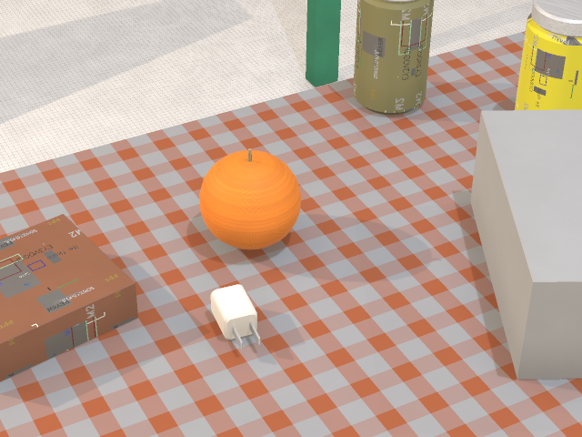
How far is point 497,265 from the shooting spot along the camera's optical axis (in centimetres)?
92.7

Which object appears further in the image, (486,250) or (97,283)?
(486,250)

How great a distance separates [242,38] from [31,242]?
5.800 feet

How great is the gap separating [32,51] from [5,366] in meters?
1.825

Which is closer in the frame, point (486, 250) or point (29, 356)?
point (29, 356)

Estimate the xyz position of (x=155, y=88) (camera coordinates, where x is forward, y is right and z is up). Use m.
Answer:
(2.488, -0.261, 0.250)

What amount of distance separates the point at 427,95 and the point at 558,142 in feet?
0.774

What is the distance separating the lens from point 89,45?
2.619 metres

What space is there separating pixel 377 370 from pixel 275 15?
193.5 cm

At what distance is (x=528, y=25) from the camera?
41.11 inches

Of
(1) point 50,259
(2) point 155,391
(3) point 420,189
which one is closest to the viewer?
(2) point 155,391

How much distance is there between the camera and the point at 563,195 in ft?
2.930

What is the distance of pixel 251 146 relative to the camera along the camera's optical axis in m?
1.093

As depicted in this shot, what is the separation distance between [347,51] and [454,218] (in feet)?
5.368

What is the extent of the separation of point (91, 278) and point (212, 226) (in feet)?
0.343

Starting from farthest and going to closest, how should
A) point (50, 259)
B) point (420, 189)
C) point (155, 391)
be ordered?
point (420, 189)
point (50, 259)
point (155, 391)

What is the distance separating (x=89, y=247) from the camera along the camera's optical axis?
0.925 metres

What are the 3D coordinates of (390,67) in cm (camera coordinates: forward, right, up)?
(110.1, 8.5, 12.9)

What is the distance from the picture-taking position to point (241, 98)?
96.95 inches

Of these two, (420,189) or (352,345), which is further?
(420,189)

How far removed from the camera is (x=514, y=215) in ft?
2.866

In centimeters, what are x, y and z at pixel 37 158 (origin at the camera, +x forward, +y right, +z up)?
(229.1, -45.1, 10.6)

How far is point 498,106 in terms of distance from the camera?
1.149 m
